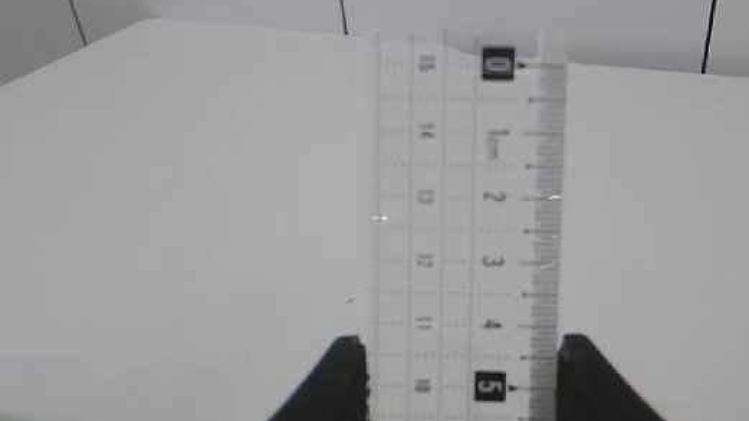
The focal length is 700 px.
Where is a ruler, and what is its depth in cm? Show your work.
Pixel: (467, 124)
Endpoints: (369, 306), (556, 311)
Span in pixels = sqrt((556 - 369)^2 + (311 - 306)^2) = 187 px
Real span: about 2.9 cm
Distance from the camera = focal length * real span / span in pixels = 700 * 2.9 / 187 = 10.9 cm
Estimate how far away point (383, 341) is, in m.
0.111
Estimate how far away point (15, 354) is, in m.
0.410
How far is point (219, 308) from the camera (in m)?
0.433
